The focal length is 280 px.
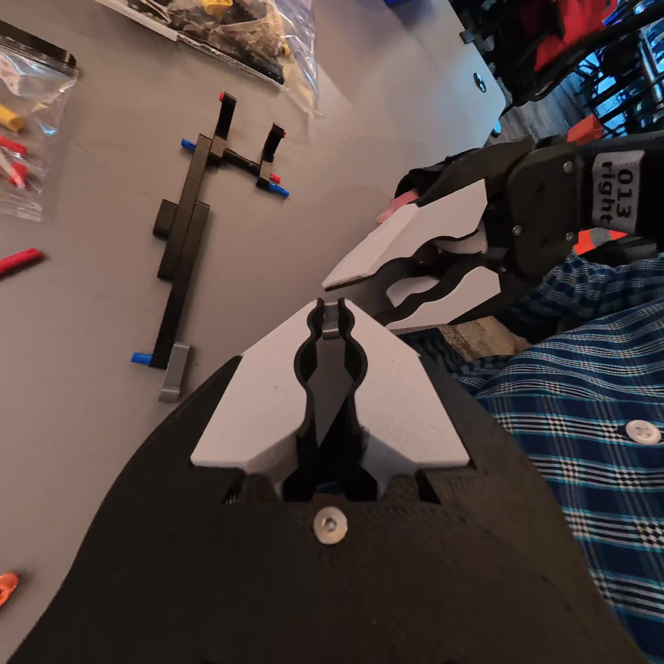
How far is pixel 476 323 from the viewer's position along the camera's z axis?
5.358 feet

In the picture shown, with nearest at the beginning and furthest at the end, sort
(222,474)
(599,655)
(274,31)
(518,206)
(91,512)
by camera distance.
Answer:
1. (599,655)
2. (222,474)
3. (91,512)
4. (518,206)
5. (274,31)

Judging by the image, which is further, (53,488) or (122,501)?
(53,488)

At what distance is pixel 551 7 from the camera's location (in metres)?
1.231

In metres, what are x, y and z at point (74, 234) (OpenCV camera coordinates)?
(-0.129, -0.049, 0.140)

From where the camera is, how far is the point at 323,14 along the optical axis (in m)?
0.284

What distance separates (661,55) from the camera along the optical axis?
4.034 m

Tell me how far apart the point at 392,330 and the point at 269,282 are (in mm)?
89

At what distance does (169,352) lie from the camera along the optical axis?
146 millimetres

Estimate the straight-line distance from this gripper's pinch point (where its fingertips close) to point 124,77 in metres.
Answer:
0.187

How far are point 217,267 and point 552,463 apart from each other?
0.695ft

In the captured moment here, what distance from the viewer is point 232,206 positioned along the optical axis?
188mm

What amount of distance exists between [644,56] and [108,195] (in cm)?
676.3

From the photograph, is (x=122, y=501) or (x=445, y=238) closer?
(x=122, y=501)

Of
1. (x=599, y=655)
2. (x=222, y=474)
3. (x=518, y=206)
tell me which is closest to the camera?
(x=599, y=655)

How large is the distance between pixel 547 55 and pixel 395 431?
2.166 meters

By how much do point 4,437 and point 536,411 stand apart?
0.256 metres

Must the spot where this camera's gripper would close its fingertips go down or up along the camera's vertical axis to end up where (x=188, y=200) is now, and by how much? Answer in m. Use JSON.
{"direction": "up", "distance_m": 0.063}

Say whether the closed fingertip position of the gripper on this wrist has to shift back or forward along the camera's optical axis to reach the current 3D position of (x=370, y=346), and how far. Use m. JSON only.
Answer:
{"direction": "back", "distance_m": 0.052}

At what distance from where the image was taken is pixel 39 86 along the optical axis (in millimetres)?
144

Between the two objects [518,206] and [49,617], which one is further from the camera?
[518,206]

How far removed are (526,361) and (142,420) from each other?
0.814 ft

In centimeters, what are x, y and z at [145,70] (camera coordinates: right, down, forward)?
(-11.8, -16.5, 17.6)

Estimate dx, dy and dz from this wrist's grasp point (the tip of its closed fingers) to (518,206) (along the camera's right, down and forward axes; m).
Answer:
(0.104, -0.054, 0.004)

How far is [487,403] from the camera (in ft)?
0.597

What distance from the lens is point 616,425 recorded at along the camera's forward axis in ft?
0.461

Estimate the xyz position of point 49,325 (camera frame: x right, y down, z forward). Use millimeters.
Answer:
(-130, -3, 128)
